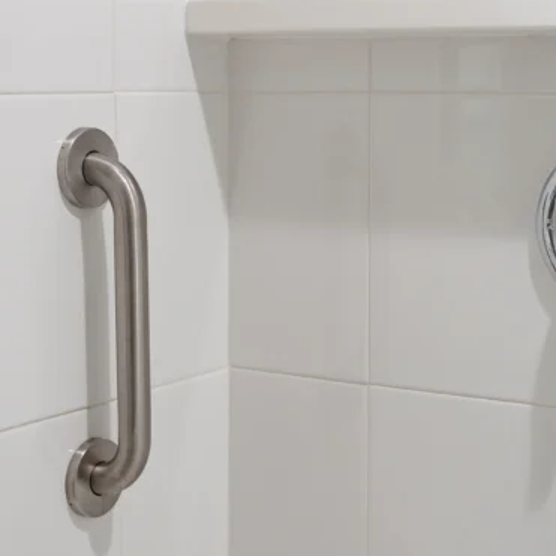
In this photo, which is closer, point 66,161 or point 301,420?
point 66,161

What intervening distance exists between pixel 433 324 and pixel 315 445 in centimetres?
22

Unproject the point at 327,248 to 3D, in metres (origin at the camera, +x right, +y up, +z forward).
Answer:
(0.06, 0.03, 1.52)

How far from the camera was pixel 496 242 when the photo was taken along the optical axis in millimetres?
1408

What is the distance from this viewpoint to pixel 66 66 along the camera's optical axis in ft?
4.33

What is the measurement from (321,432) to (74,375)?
1.10ft

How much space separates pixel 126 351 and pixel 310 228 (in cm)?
32

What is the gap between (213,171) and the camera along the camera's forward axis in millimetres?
1557

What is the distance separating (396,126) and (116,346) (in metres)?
0.40

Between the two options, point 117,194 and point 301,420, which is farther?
point 301,420

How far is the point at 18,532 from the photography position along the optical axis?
51.3 inches

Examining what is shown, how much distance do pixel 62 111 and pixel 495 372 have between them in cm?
54

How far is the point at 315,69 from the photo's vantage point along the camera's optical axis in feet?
4.95

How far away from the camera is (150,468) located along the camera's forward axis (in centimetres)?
149

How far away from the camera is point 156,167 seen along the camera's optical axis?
1.46m

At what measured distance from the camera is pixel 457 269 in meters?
1.44

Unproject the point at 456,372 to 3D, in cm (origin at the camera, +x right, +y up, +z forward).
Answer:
(20, -10, 145)

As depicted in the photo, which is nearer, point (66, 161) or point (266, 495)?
point (66, 161)

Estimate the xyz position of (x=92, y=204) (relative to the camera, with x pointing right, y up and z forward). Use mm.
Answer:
(-191, 75, 1344)

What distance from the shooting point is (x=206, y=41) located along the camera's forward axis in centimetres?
152

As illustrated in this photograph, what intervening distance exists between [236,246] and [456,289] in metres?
0.29
